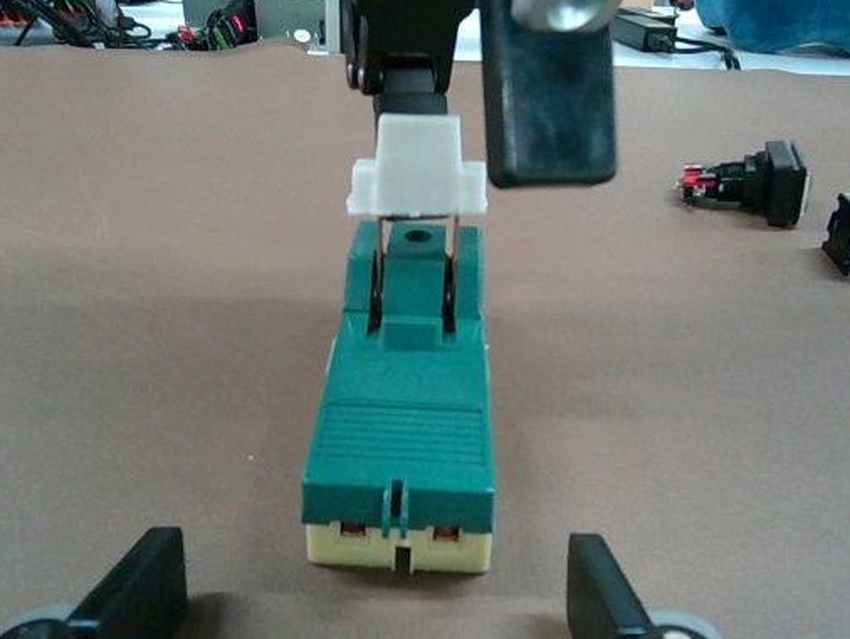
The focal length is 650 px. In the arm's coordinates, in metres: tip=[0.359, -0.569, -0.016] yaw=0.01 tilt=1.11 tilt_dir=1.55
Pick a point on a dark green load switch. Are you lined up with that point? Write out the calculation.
Dark green load switch: pixel (398, 417)
Spot straight below the gripper: (375, 569)
Error right in the image: about 0.005 m
Error up in the image: about 0.017 m
Image right, in the arm's axes = (cos(yaw), sin(yaw)) = (cos(0.01), sin(0.01)) = (1.000, 0.010)
Image up, in the arm's axes = (-sin(yaw), cos(yaw)) = (-0.010, 1.000)
Move = error right * image right + error up * image up = 0.005 * (1.000, 0.010) + 0.017 * (-0.010, 1.000) = (0.005, 0.017) m
New position = tip + move = (0.359, -0.569) + (0.005, 0.017) = (0.364, -0.552) m
Length of the move = sqrt(0.005^2 + 0.017^2) = 0.018 m
Lined up (within 0.02 m)? 0.018 < 0.02, so yes
